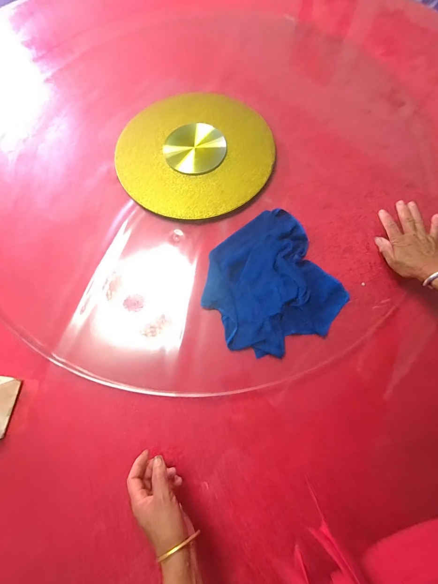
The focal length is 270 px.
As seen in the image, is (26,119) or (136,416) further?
(26,119)

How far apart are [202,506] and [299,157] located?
0.725 m

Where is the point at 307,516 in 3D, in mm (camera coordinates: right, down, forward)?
(139, 353, 425)

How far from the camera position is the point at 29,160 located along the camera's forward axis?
2.138 ft

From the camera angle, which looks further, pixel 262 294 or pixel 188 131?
pixel 188 131

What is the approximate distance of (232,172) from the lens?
0.614m

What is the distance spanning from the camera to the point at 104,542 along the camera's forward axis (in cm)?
43.8

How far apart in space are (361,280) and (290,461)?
0.362m

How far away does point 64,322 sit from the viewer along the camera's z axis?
55.4 cm

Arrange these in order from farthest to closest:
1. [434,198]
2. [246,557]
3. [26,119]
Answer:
1. [26,119]
2. [434,198]
3. [246,557]

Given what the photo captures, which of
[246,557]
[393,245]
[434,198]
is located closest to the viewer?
[246,557]

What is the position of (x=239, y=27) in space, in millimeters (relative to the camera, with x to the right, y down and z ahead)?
(63, -798, 817)

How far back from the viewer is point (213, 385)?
0.496 m

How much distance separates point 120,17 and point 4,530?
1.504 m

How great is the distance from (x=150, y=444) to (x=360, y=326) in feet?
1.430

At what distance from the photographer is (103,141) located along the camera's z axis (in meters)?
0.664

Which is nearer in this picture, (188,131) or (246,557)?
(246,557)

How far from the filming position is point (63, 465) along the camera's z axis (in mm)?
480

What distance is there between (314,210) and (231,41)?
608 mm

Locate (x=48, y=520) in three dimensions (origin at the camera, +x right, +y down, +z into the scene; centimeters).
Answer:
(-28.5, 38.3, 45.3)

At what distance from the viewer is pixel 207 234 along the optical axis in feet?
1.938

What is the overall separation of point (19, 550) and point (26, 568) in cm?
2.6

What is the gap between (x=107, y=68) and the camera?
0.769 metres
